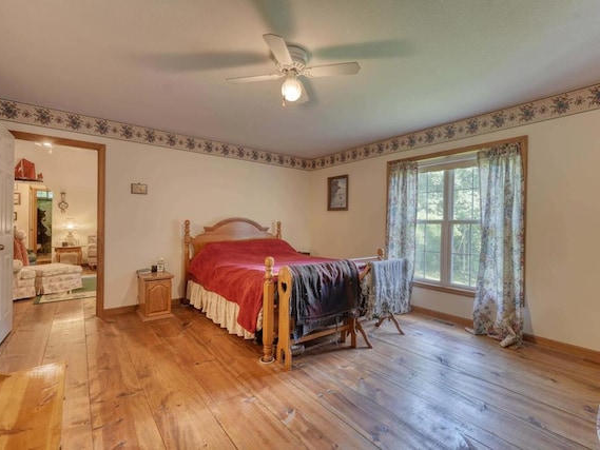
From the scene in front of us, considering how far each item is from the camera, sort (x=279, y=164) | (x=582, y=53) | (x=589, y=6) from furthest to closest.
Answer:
(x=279, y=164) > (x=582, y=53) > (x=589, y=6)

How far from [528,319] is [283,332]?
99.0 inches

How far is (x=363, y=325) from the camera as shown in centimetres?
357

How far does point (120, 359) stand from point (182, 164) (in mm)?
2664

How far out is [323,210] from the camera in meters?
5.44

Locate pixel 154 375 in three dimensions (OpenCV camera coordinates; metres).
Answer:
(-1.12, 1.16, 2.36)

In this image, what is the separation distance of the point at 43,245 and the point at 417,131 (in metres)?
8.98

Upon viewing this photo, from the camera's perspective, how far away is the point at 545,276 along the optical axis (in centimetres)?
284

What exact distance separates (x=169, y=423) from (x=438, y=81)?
3202 millimetres

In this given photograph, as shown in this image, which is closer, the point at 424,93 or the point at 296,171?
the point at 424,93

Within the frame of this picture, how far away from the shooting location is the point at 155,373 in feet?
7.86

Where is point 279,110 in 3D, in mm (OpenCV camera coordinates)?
(-214, -1262, 3288)

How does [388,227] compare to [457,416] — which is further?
[388,227]

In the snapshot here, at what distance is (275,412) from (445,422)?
105 centimetres

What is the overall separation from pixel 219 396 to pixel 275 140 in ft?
11.3

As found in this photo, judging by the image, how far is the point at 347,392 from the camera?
212cm

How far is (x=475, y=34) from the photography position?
1.89m

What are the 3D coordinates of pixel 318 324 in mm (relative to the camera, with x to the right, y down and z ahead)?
(174, 883, 2663)

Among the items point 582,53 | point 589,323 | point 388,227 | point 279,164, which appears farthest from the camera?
point 279,164

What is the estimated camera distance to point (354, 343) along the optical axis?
2.90m

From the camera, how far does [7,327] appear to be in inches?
124

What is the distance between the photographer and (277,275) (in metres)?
2.74

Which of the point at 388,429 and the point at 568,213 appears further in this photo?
the point at 568,213
